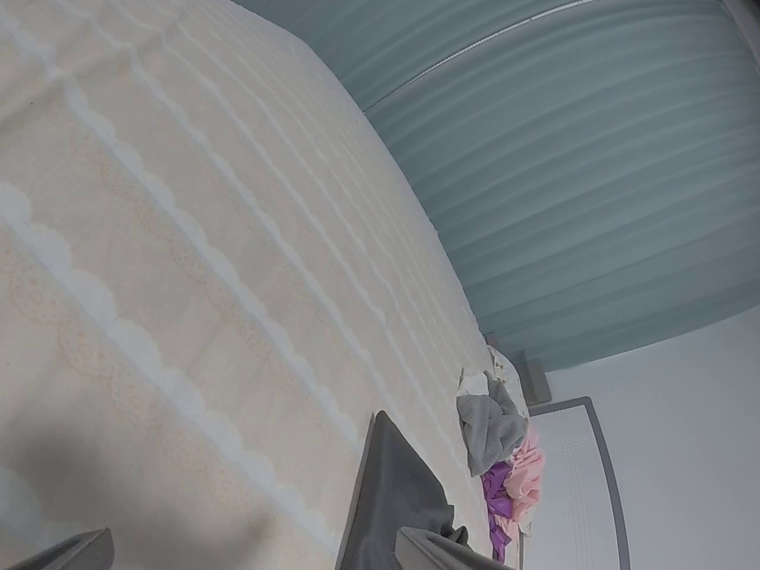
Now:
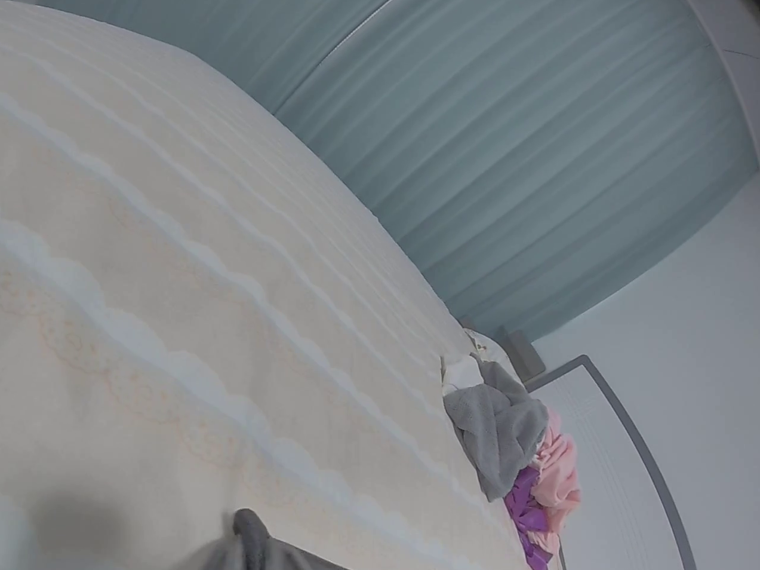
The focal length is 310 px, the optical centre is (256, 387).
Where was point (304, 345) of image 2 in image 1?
[397, 351]
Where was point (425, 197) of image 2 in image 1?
[483, 221]
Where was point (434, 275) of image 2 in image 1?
[473, 291]
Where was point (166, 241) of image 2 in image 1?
[354, 287]
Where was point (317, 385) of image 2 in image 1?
[401, 373]
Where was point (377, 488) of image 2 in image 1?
[417, 430]
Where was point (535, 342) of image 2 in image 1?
[548, 373]
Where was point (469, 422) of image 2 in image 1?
[470, 418]
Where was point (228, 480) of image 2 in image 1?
[377, 404]
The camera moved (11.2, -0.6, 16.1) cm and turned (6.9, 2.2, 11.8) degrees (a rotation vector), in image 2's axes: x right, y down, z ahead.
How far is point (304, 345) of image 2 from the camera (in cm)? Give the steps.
Match in image 1: (397, 351)
Lens distortion: too large to triangulate
Depth: about 18.1 cm
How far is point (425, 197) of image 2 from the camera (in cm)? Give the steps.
Match in image 1: (483, 221)
Lens distortion: too large to triangulate
Depth: about 110.9 cm
